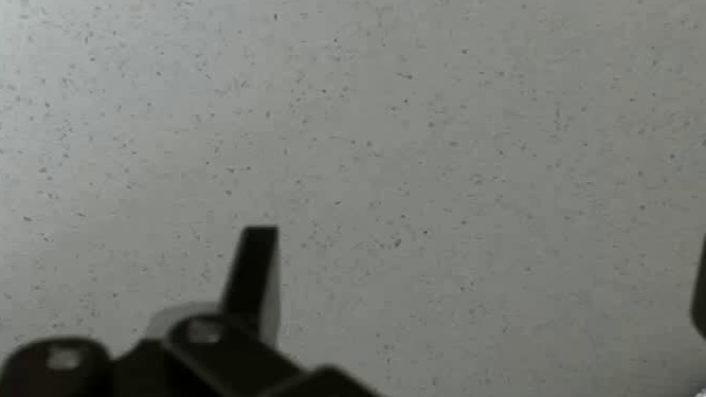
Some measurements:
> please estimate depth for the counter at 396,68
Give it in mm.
481 millimeters
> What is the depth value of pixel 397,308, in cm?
57 centimeters
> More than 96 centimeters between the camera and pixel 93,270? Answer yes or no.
no
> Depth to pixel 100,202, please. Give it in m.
0.50 meters
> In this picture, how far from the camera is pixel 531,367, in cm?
61 centimeters
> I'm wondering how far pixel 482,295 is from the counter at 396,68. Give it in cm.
19 centimeters
